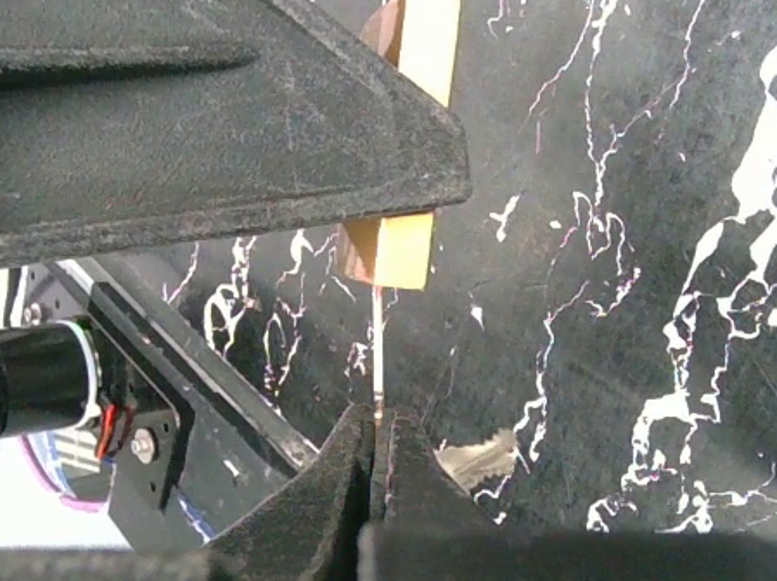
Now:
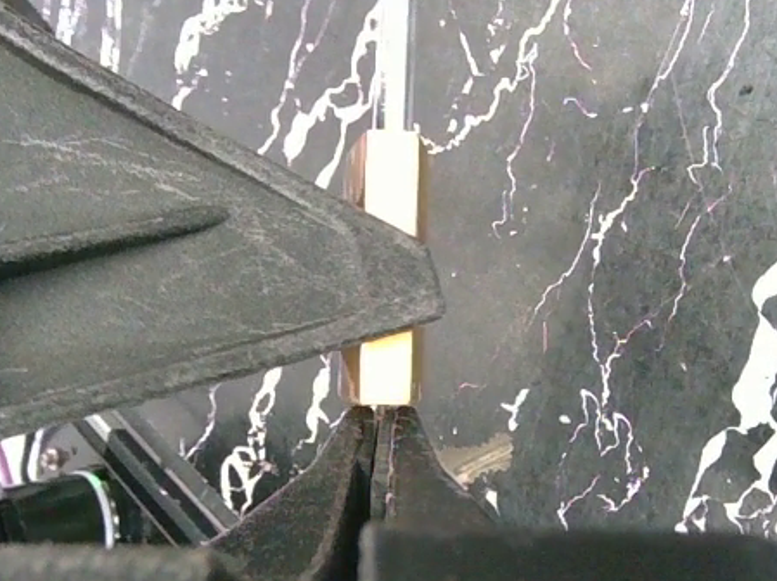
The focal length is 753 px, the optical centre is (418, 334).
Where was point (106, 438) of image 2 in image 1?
[89, 291]
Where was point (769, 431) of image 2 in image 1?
[768, 218]
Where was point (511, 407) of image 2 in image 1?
[500, 216]
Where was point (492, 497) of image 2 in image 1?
[477, 317]
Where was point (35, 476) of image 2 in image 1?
[17, 323]
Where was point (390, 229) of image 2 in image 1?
moved
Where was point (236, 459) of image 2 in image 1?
[219, 297]
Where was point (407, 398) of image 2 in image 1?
moved
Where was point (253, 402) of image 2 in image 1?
[236, 237]
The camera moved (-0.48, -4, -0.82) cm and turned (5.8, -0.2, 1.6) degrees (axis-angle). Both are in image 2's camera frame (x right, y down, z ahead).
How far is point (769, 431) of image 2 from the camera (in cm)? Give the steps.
Same point in image 1: (768, 218)
Lens distortion: small
Corrected for the turn = (768, 218) rotated by (-5.8, 0.2, -1.6) degrees = (765, 285)
Disparity in y = 285 − 431 = -146 px
Pixels from centre = 285 − 334 = -49 px
Depth = (focal length × move down − pixels from centre × move ahead) ÷ disparity = (753 × (-4) − (-49) × (-0.82)) ÷ (-146) = (-3012 − 40.18) ÷ (-146) = -3052.18 ÷ (-146) = 20.9 cm
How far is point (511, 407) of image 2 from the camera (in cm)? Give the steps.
Same point in image 1: (500, 216)
Lens distortion: small
Corrected for the turn = (500, 216) rotated by (-5.8, 0.2, -1.6) degrees = (500, 291)
Disparity in y = 291 − 407 = -116 px
Pixels from centre = 291 − 334 = -43 px
Depth = (focal length × move down − pixels from centre × move ahead) ÷ disparity = (753 × (-4) − (-43) × (-0.82)) ÷ (-116) = (-3012 − 35.26) ÷ (-116) = -3047.26 ÷ (-116) = 26.3 cm
